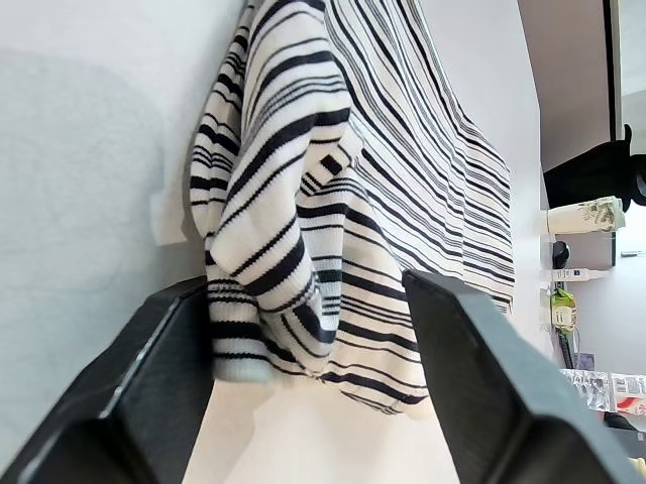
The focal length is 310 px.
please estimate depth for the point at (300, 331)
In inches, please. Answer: 3.3 in
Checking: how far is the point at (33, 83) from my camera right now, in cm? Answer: 6.7 cm
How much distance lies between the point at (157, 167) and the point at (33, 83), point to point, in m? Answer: 0.030 m
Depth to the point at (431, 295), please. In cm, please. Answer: 7.7 cm
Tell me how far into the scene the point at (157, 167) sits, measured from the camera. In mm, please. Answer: 84 mm
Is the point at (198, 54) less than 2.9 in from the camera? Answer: no
